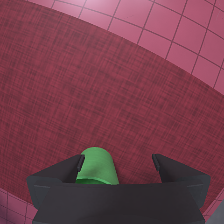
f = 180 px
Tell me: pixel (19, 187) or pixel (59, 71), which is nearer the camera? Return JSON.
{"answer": "pixel (59, 71)"}
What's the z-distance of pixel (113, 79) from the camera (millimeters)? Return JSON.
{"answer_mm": 267}
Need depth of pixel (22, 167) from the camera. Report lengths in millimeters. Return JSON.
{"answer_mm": 304}
